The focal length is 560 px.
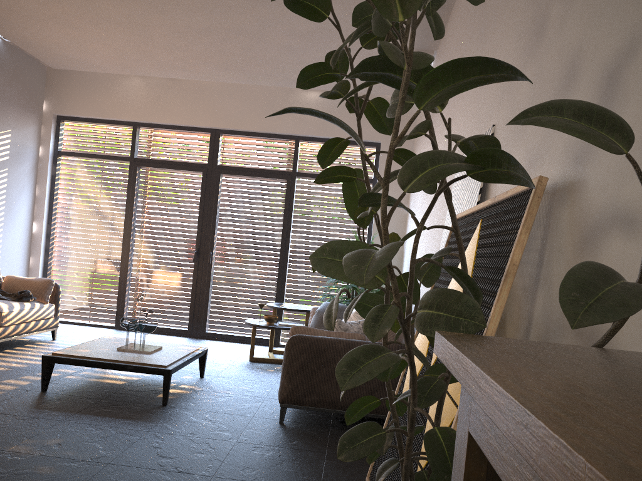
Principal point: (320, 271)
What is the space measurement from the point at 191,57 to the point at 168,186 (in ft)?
6.57

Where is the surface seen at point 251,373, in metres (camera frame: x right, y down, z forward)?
(-0.73, 1.08, 5.82)

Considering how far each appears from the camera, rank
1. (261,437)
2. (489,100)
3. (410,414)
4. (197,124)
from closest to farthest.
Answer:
(410,414), (489,100), (261,437), (197,124)

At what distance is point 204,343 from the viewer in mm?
7349

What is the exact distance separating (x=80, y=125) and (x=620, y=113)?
25.8ft

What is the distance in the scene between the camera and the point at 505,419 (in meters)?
0.50

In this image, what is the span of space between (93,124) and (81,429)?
18.0 ft

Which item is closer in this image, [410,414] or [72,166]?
[410,414]

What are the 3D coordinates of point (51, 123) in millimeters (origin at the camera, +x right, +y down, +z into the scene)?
(-3733, -2053, 7696)

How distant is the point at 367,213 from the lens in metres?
1.59

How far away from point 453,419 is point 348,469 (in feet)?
5.78

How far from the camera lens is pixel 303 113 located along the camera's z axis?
100 cm

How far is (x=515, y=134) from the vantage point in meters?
2.34

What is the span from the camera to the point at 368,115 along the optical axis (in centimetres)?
202

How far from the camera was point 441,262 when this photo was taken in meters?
2.11

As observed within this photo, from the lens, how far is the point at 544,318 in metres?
1.77

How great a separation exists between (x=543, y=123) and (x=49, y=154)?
8.13 metres

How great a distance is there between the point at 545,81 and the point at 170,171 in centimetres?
651

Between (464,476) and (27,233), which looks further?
(27,233)

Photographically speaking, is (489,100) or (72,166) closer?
(489,100)

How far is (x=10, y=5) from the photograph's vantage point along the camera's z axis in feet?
17.6

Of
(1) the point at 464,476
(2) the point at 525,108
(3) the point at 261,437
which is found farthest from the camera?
(3) the point at 261,437

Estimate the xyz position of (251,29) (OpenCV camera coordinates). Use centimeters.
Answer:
(-68, -235, 538)
